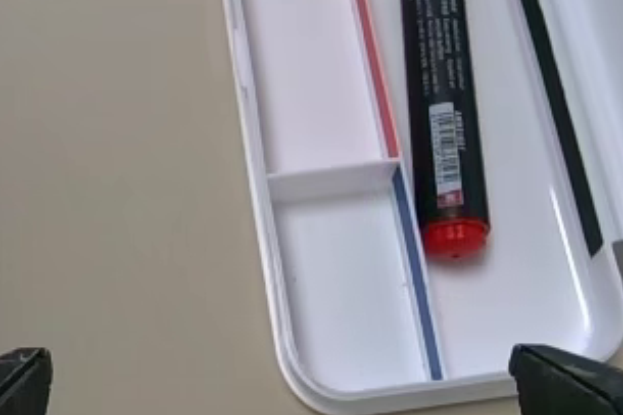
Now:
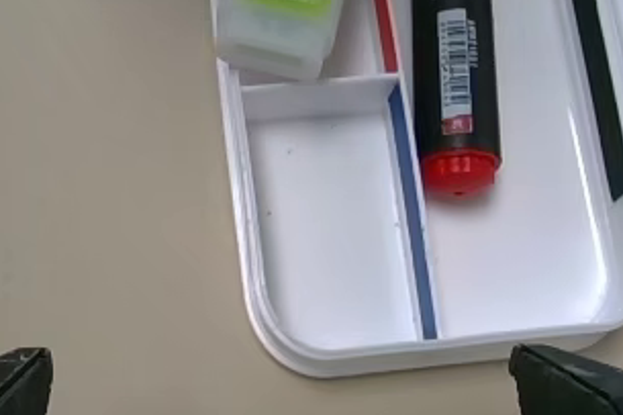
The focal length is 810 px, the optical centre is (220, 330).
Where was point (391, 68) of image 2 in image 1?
[392, 153]
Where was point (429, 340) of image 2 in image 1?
[437, 380]
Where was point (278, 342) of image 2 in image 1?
[306, 387]
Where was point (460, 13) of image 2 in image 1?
[448, 106]
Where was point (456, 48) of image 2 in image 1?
[446, 135]
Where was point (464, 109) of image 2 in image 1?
[455, 185]
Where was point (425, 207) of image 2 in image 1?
[427, 269]
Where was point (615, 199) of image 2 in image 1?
[592, 256]
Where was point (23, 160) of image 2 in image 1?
[85, 242]
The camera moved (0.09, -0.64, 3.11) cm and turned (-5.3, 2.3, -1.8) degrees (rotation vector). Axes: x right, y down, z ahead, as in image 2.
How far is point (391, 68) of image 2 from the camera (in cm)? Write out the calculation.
In image 1: (392, 153)
Lens distortion: small
Without the rotation = (392, 153) rotated by (5.3, -2.3, 1.8) degrees = (369, 80)
Parallax in x = 369 − 391 = -22 px
Pixels from centre = 369 − 220 = 149 px
Depth = (focal length × move right − pixels from centre × move ahead) ÷ parallax = (810 × 0.09 − 149 × 3.11) ÷ (-22) = (72.9 − 463.39) ÷ (-22) = -390.49 ÷ (-22) = 17.7 cm
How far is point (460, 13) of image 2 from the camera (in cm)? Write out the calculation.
In image 1: (448, 106)
Lens distortion: small
Without the rotation = (448, 106) rotated by (5.3, -2.3, 1.8) degrees = (428, 33)
Parallax in x = 428 − 460 = -32 px
Pixels from centre = 428 − 220 = 208 px
Depth = (focal length × move right − pixels from centre × move ahead) ÷ parallax = (810 × 0.09 − 208 × 3.11) ÷ (-32) = (72.9 − 646.88) ÷ (-32) = -573.98 ÷ (-32) = 17.9 cm
